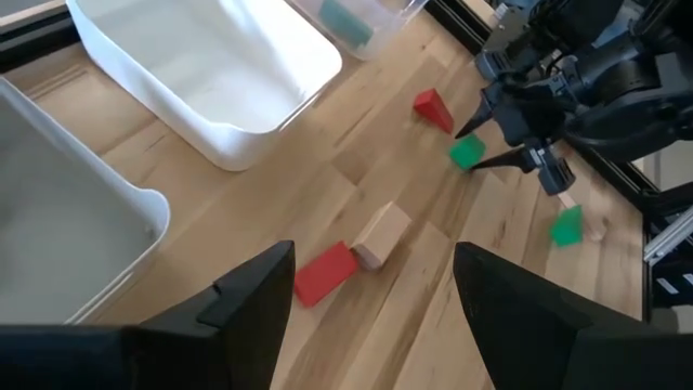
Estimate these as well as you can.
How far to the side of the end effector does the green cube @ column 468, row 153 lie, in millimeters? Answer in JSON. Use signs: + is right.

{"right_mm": 145}

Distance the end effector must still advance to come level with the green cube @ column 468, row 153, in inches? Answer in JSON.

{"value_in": 14.0}

